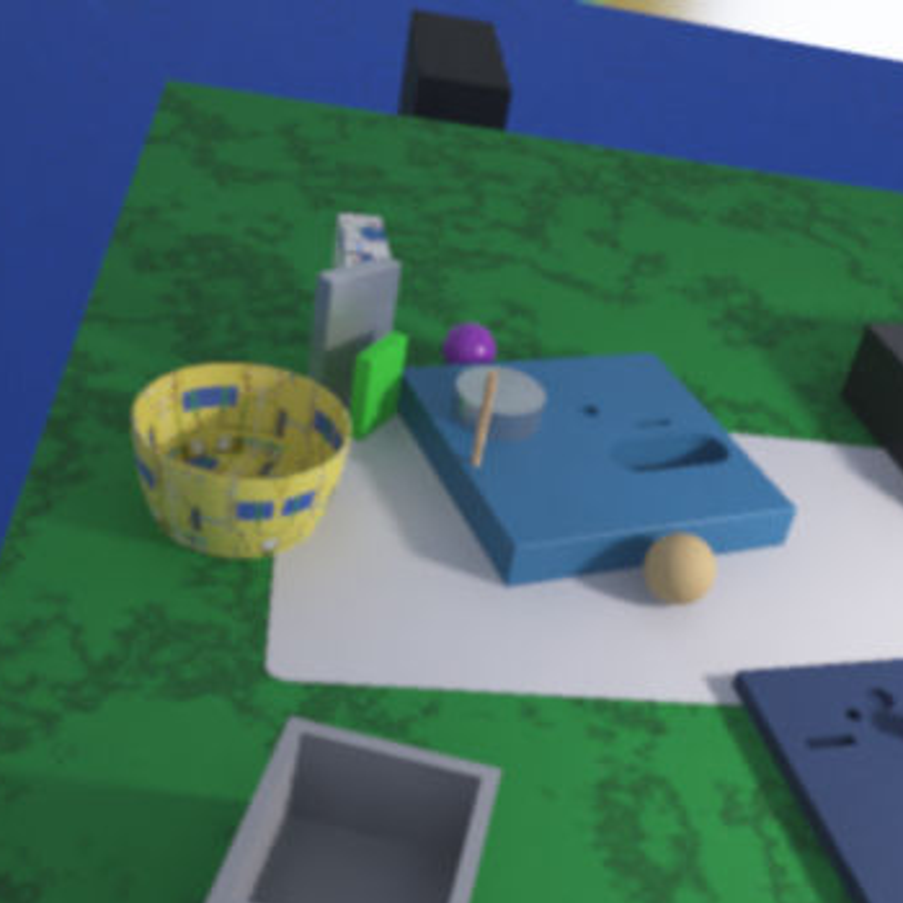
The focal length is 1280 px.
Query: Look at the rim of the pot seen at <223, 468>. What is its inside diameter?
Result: 11 cm
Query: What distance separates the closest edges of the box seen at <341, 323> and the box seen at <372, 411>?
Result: 1 cm
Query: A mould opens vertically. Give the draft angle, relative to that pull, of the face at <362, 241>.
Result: 90°
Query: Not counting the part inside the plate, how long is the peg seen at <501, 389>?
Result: 2 cm
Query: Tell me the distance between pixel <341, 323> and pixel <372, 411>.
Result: 6 cm
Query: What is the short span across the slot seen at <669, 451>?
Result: 3 cm
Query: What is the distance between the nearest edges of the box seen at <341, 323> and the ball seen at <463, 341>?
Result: 5 cm
